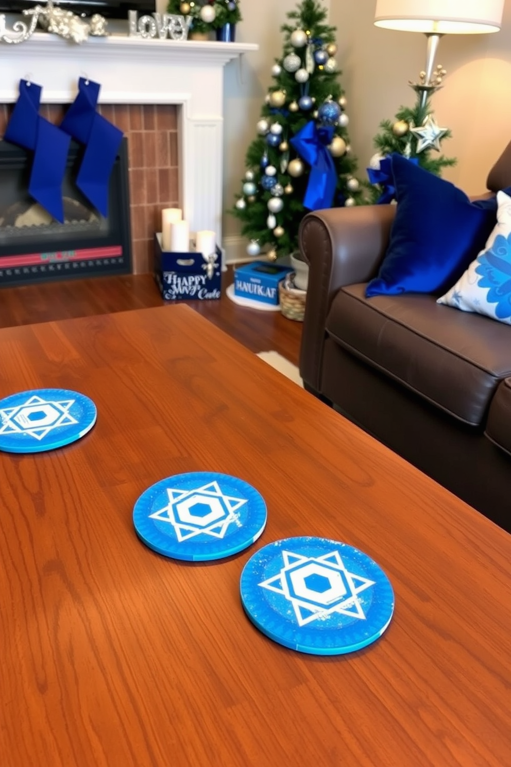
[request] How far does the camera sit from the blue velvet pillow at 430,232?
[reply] The blue velvet pillow at 430,232 sits about 286 centimeters away.
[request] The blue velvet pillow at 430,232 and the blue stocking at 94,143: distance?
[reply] Roughly 155 centimeters.
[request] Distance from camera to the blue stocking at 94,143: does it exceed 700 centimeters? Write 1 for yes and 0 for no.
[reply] 0
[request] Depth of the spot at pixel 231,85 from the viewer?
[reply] It's about 416 centimeters away.
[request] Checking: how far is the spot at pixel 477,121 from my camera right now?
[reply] The depth is 355 centimeters.
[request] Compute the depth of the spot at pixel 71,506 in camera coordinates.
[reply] That's 203 centimeters.
